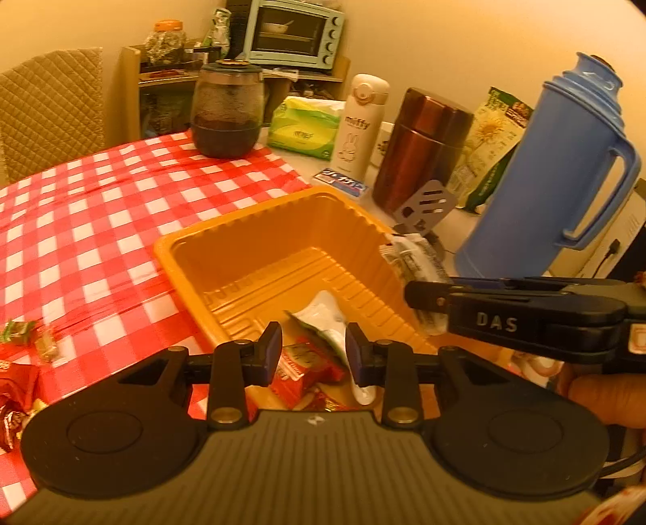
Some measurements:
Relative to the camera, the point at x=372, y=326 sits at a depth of 0.29 m.
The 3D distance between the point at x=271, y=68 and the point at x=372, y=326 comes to 1.11 m.
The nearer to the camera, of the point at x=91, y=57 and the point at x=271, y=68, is the point at x=91, y=57.
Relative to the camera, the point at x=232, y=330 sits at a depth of 0.25 m.
